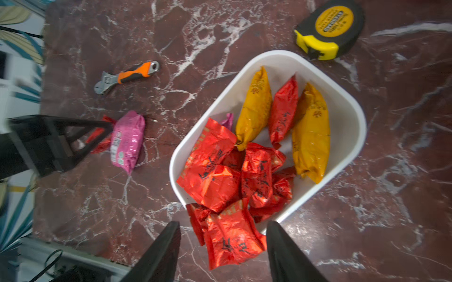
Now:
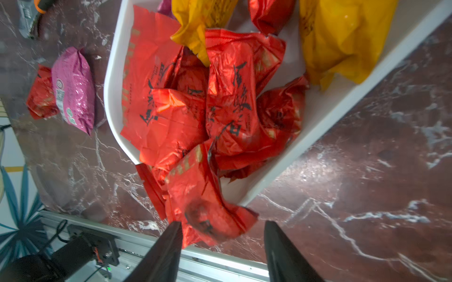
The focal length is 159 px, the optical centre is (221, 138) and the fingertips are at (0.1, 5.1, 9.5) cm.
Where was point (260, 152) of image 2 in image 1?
[270, 208]
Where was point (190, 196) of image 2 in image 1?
[235, 228]
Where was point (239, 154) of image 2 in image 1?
[260, 208]
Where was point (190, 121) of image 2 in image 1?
[233, 184]
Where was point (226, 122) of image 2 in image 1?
[255, 189]
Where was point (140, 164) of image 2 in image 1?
[188, 204]
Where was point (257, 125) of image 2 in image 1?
[271, 194]
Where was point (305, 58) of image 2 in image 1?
[294, 160]
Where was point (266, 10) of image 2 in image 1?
[278, 139]
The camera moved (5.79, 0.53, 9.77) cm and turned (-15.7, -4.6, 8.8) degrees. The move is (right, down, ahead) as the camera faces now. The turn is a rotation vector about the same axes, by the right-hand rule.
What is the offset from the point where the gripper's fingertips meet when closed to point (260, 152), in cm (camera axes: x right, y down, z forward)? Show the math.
In image 1: (270, 208)
Lens distortion: small
Corrected for the turn = (270, 208) rotated by (15.7, 4.6, -8.8) degrees = (287, 153)
Disparity in x = 287 - 260 = 27 px
Pixels from centre = 287 - 221 = 66 px
Depth = (focal length × move right - pixels from centre × move ahead) / disparity = (159 × 5.79 - 66 × 9.77) / 27 = (920.61 - 644.82) / 27 = 275.79 / 27 = 10.2 cm
Right of the camera = (x - centre x) × depth / focal length = (260 - 221) × 10.2 / 159 = 2.5 cm
Down from the camera = (y - centre y) × depth / focal length = (152 - 138) × 10.2 / 159 = 0.9 cm
Offset = (right, down, depth) - fingertips = (2.5, 0.9, 10.2) - (0.1, 5.1, 9.5) = (2.4, -4.2, 0.7) cm
Would the fingertips close on that exact spot? no
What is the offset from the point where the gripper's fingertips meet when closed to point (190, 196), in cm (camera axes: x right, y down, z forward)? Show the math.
In image 1: (235, 228)
Lens distortion: small
Corrected for the turn = (235, 228) rotated by (15.7, 4.6, -8.8) degrees = (255, 174)
Disparity in x = 255 - 190 = 65 px
Pixels from centre = 255 - 221 = 34 px
Depth = (focal length × move right - pixels from centre × move ahead) / disparity = (159 × 5.79 - 34 × 9.77) / 65 = (920.61 - 332.18) / 65 = 588.43 / 65 = 9.1 cm
Right of the camera ≈ -1.8 cm
Down from the camera ≈ 3.1 cm
Offset = (right, down, depth) - fingertips = (-1.8, 3.1, 9.1) - (0.1, 5.1, 9.5) = (-1.9, -2.0, -0.4) cm
Would the fingertips close on that exact spot? no
